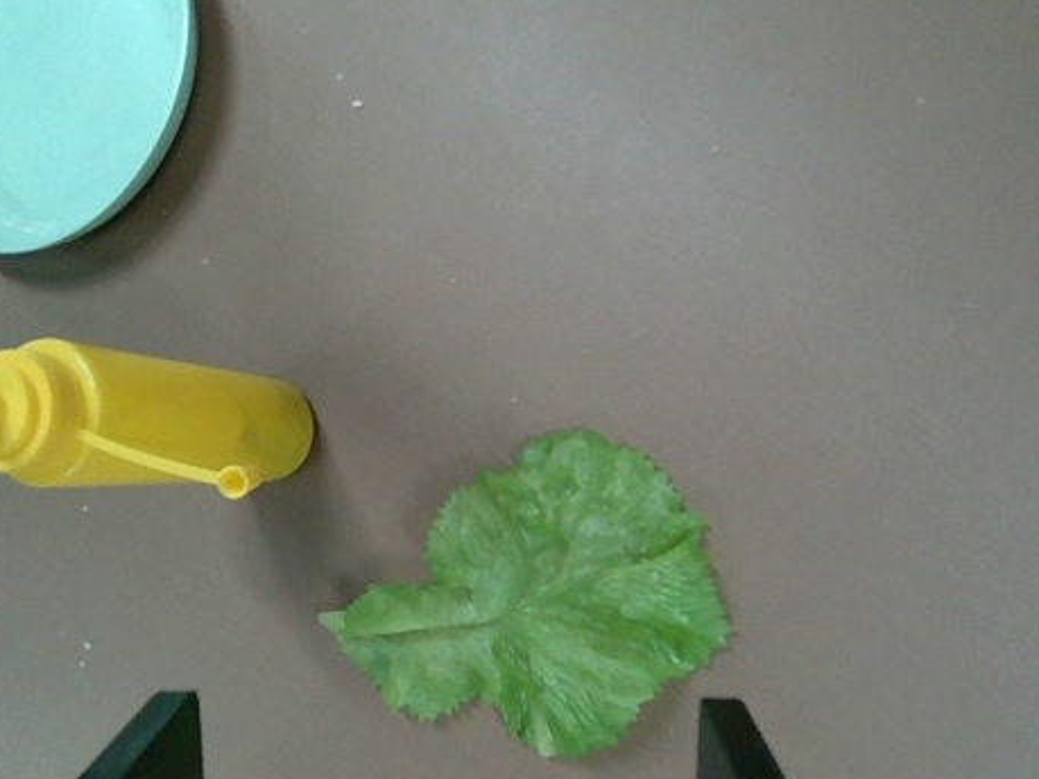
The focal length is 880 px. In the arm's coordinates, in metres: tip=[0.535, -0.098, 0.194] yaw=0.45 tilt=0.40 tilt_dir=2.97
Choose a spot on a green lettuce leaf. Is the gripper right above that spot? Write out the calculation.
Green lettuce leaf: pixel (571, 598)
Going straight down, the gripper lands at: (637, 604)
Offset right in the picture ≈ -0.026 m
Offset up in the picture ≈ 0.001 m
Picture right, in the arm's axes = (cos(yaw), sin(yaw)) = (cos(0.45), sin(0.45)) = (0.900, 0.435)
Picture up, in the arm's axes = (-sin(yaw), cos(yaw)) = (-0.435, 0.900)
Move = offset right × picture right + offset up × picture up = -0.026 × (0.900, 0.435) + 0.001 × (-0.435, 0.900) = (-0.024, -0.010) m
Target = tip + move = (0.535, -0.098) + (-0.024, -0.010) = (0.511, -0.108) m
Length of the move = √((-0.024)² + (-0.010)²) = 0.026 m
Lined up (within 0.02 m)? 0.026 ≥ 0.02, so no
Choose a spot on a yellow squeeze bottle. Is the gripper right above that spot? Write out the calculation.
Yellow squeeze bottle: pixel (53, 413)
Going straight down, the gripper lands at: (637, 604)
Offset right in the picture ≈ -0.152 m
Offset up in the picture ≈ 0.068 m
Picture right, in the arm's axes = (cos(yaw), sin(yaw)) = (cos(0.45), sin(0.45)) = (0.900, 0.435)
Picture up, in the arm's axes = (-sin(yaw), cos(yaw)) = (-0.435, 0.900)
Move = offset right × picture right + offset up × picture up = -0.152 × (0.900, 0.435) + 0.068 × (-0.435, 0.900) = (-0.166, -0.005) m
Target = tip + move = (0.535, -0.098) + (-0.166, -0.005) = (0.369, -0.103) m
Length of the move = √((-0.166)² + (-0.005)²) = 0.166 m
Lined up (within 0.02 m)? 0.166 ≥ 0.02, so no
